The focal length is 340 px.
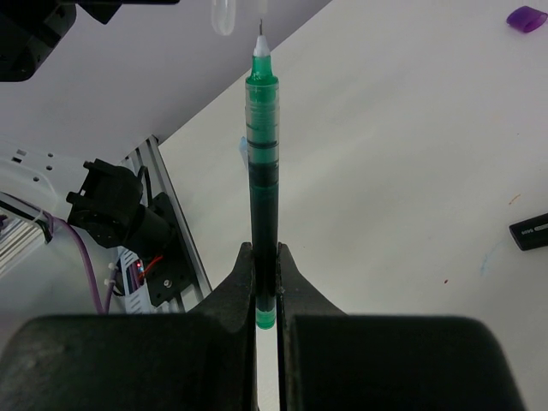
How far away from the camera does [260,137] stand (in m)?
0.10

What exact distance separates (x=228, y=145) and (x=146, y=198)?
0.17 meters

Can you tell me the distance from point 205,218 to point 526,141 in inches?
15.42

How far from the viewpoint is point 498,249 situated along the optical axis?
0.28 metres

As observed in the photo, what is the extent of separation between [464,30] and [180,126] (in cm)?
55.1

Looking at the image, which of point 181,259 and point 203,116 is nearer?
point 181,259

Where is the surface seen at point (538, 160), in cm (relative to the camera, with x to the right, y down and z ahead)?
(24.5, -4.2, 30.5)

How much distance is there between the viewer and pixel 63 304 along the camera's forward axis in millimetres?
552

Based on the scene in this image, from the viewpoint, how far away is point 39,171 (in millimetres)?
362

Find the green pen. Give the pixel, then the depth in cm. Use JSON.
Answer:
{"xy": [263, 171], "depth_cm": 10.2}

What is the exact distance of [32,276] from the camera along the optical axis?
0.65 metres

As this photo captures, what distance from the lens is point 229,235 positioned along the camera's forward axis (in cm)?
44.9

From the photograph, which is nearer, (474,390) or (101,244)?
(474,390)

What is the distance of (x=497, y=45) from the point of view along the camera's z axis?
397 millimetres

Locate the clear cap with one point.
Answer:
[220, 15]

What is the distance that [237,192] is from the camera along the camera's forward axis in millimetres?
487

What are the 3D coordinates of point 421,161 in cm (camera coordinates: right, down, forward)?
(16.3, -4.9, 36.5)

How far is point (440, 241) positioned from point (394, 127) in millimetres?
163

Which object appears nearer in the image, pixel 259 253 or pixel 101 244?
pixel 259 253
